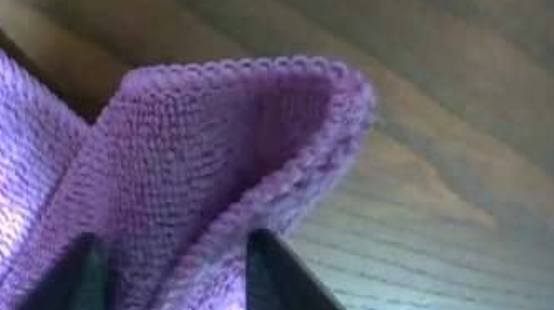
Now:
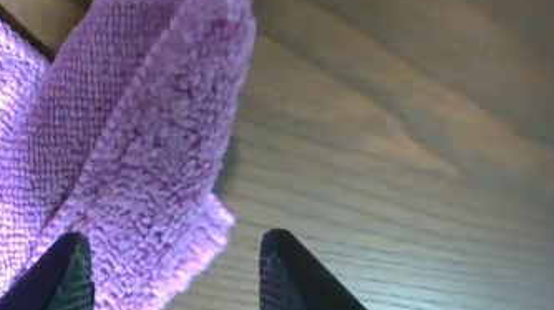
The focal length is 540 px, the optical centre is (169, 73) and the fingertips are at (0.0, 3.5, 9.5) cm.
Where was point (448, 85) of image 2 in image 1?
[488, 132]
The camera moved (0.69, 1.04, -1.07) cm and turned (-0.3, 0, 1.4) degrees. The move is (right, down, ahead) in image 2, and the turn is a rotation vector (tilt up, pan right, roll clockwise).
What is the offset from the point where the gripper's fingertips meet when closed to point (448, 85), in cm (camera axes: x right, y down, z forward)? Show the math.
In image 1: (488, 132)
Lens distortion: small
Without the rotation = (488, 132) rotated by (0.3, 0, -1.4) degrees = (489, 121)
Disparity in x = 489 − 448 = 41 px
Pixels from centre = 489 − 169 = 320 px
Depth = (focal length × move right − pixels from centre × move ahead) ÷ disparity = (540 × 0.69 − 320 × (-1.07)) ÷ 41 = (372.6 − (-342.4)) ÷ 41 = 715 ÷ 41 = 17.4 cm
Right of the camera = (x − centre x) × depth ÷ focal length = (448 − 169) × 17.4 ÷ 540 = 9.0 cm
Down from the camera = (y − centre y) × depth ÷ focal length = (85 − 73) × 17.4 ÷ 540 = 0.4 cm
From the fingertips = (right, down, depth) − fingertips = (9.0, 0.4, 17.4) − (0.0, 3.5, 9.5) = (9.0, -3.1, 7.9) cm
Is that point where the fingertips would close? no
